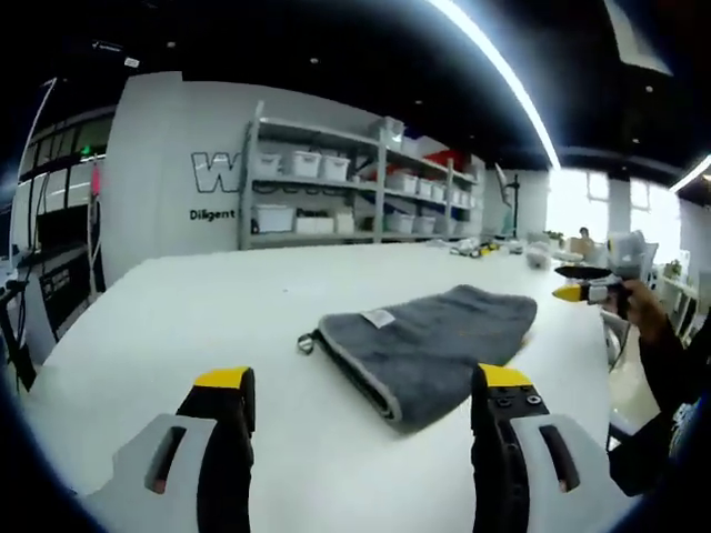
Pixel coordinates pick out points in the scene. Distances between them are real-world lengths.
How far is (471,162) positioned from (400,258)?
4651mm

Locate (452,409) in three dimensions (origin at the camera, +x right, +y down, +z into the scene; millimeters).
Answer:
(87, 134, 179)

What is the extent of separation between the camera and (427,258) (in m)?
1.01

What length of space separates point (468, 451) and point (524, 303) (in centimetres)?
29.1

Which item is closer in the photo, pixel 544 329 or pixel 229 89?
pixel 544 329

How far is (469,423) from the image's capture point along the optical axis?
0.523 ft

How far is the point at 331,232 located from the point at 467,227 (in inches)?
120.80

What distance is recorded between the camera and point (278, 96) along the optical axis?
223.2 centimetres

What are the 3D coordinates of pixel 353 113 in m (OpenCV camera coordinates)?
(-0.089, -2.199, 2.926)

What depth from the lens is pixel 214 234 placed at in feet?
7.19

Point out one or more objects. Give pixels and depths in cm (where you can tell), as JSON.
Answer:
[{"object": "gray wall", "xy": [156, 189]}, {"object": "small white tag", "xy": [379, 319], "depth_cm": 30.5}, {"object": "table stand shelves", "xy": [333, 194], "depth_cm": 300.5}, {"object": "gray towel", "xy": [428, 343], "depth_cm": 25.8}, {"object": "white table", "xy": [167, 322], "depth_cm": 28.0}]

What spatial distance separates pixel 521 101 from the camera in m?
1.78

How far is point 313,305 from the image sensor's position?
16.54 inches

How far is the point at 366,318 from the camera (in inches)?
12.05

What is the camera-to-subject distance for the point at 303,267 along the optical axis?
0.72m

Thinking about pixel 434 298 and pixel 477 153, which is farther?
pixel 477 153

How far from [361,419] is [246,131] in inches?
112.92

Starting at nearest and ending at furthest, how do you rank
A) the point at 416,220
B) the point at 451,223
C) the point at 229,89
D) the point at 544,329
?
the point at 544,329, the point at 229,89, the point at 416,220, the point at 451,223
